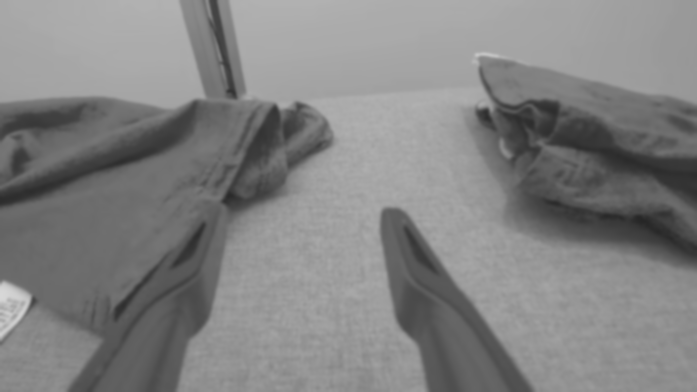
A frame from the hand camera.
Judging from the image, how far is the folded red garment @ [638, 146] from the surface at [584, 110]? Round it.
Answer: 0.03m
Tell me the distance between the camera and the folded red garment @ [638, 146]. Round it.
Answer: 0.18m
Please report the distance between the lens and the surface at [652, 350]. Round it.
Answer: 0.16m
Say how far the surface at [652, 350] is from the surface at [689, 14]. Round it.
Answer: 0.71m
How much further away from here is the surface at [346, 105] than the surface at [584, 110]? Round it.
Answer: 0.17m
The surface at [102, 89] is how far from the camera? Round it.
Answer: 0.61m
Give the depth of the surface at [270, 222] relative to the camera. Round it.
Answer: 0.21m
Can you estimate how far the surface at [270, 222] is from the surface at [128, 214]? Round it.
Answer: 0.07m
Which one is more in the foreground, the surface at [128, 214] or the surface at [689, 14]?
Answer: the surface at [128, 214]
